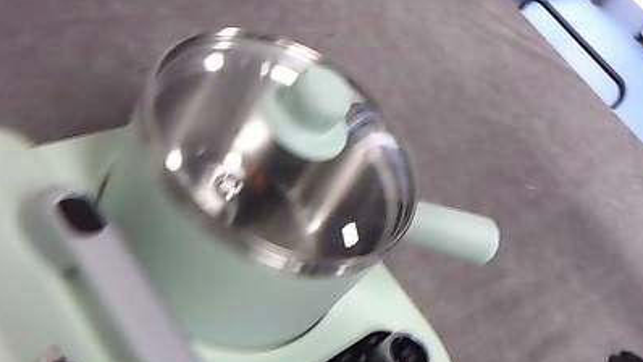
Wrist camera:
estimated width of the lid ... 15.2cm
